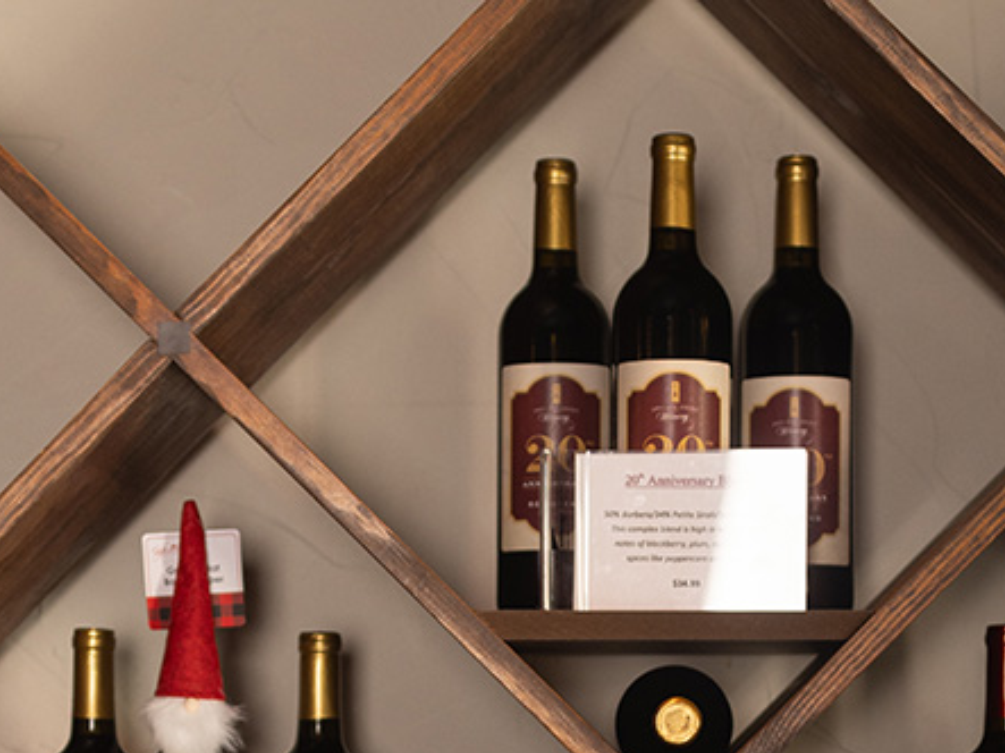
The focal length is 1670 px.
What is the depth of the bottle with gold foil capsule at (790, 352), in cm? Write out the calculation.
Edge pixels: (813, 156), (810, 609)
Actual size ≈ 34.6 cm
Size in pixels = sqrt((813 - 810)^2 + (609 - 156)^2) = 453 px
Distance = focal length * actual size / size in pixels = 1670 * 34.6 / 453 = 127.6 cm
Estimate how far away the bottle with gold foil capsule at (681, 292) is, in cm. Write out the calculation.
Edge pixels: (673, 133), (673, 453)
Actual size ≈ 24.5 cm
Size in pixels = 453 - 133 = 320 px
Distance = focal length * actual size / size in pixels = 1670 * 24.5 / 320 = 127.9 cm
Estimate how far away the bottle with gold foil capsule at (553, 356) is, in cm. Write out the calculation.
Edge pixels: (547, 158), (539, 609)
Actual size ≈ 34.4 cm
Size in pixels = sqrt((547 - 539)^2 + (609 - 158)^2) = 451 px
Distance = focal length * actual size / size in pixels = 1670 * 34.4 / 451 = 127.4 cm
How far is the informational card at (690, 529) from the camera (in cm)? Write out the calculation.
Edge pixels: (574, 529), (808, 529)
Actual size ≈ 16.4 cm
Size in pixels = 808 - 574 = 234 px
Distance = focal length * actual size / size in pixels = 1670 * 16.4 / 234 = 117.0 cm
